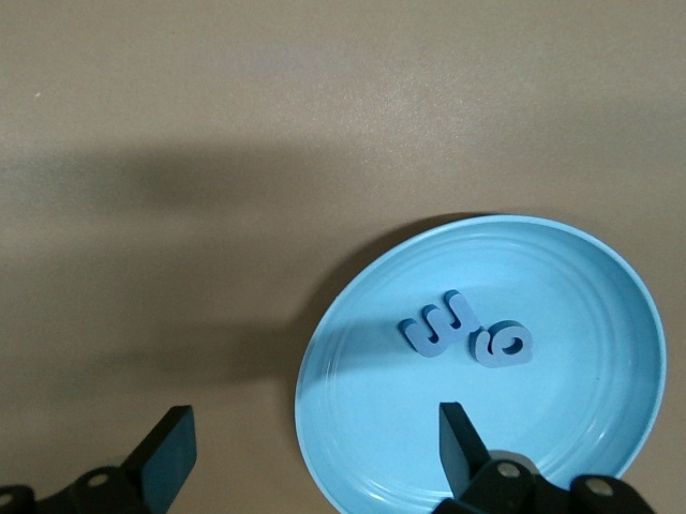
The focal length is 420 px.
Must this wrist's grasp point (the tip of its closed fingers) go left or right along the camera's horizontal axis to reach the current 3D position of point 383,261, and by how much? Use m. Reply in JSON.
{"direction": "right", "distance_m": 0.028}

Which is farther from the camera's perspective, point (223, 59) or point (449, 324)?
point (449, 324)

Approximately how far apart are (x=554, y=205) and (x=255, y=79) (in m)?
0.16

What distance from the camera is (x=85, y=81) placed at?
0.18m

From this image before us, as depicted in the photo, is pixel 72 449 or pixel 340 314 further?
pixel 72 449

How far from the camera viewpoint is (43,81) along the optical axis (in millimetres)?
182

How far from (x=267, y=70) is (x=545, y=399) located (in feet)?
0.77

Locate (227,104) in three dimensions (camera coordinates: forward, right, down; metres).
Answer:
(0.192, -0.054, -0.072)

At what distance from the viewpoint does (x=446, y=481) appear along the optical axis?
24.4 cm

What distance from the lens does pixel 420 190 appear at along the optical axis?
0.21 meters

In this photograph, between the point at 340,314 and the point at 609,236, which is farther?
the point at 609,236

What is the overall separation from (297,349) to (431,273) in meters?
0.08

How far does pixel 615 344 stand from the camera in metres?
0.23

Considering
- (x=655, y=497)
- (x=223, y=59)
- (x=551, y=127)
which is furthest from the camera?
(x=655, y=497)

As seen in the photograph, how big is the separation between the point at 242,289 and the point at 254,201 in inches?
1.80

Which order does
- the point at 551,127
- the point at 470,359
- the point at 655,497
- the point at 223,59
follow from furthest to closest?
the point at 655,497, the point at 470,359, the point at 551,127, the point at 223,59

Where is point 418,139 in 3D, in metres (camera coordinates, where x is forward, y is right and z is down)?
(0.204, 0.036, -0.059)

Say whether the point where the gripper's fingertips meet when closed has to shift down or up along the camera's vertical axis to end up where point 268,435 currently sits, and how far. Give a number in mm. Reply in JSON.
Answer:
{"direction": "down", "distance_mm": 41}

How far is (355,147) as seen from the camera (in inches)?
7.94

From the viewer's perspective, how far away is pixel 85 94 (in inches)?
7.27

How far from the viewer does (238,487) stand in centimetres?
24.3

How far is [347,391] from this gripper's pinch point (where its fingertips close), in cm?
6.3

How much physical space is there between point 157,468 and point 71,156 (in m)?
0.15

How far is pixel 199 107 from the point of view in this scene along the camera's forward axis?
19.1 centimetres

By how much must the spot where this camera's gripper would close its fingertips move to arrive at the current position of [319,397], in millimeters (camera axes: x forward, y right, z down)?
(52, -2, 13)

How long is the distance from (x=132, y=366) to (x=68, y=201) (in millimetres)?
89

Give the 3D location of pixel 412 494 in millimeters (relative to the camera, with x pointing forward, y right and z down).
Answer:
(241, 39, 138)
